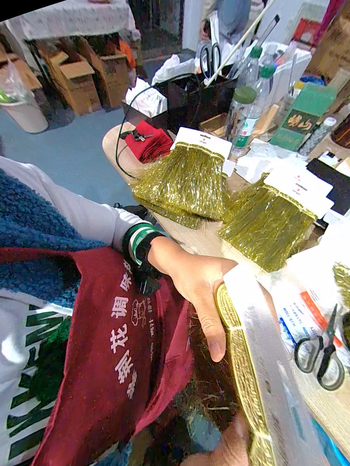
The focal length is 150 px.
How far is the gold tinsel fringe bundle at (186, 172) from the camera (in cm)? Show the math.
Endpoints: (185, 127), (185, 227)
True span ≈ 29.3 cm
Span in the image = 227 - 127 = 100 px
Distance = focal length × true span / span in the image = 150 × 29.3 / 100 = 44.0 cm
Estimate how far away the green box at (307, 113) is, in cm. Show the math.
Endpoints: (327, 85), (283, 148)
True span ≈ 25.8 cm
Span in the image = √((327 - 283)² + (148 - 85)²) = 77 px
Distance = focal length × true span / span in the image = 150 × 25.8 / 77 = 50.3 cm
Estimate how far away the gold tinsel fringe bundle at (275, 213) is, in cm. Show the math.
Endpoints: (307, 170), (240, 252)
True span ≈ 27.5 cm
Span in the image = √((307 - 240)² + (252 - 170)²) = 106 px
Distance = focal length × true span / span in the image = 150 × 27.5 / 106 = 38.9 cm
